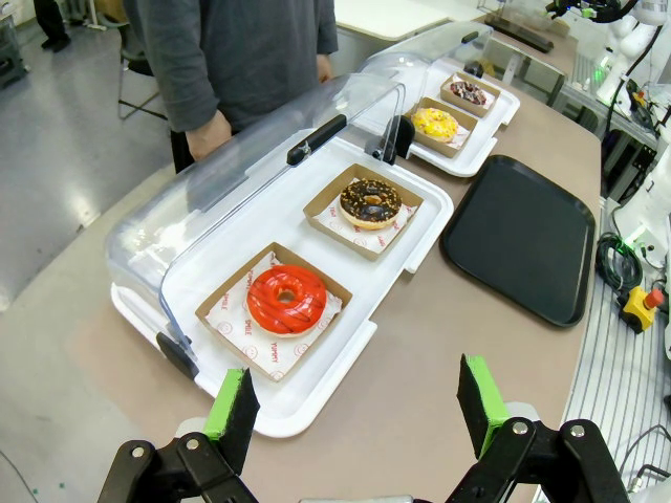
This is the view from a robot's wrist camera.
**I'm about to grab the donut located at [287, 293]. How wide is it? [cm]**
About 9 cm.

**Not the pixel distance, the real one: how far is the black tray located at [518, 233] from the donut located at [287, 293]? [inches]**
About 16 in.

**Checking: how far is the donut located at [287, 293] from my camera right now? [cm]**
About 45 cm.

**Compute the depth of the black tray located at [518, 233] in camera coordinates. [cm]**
About 61 cm.

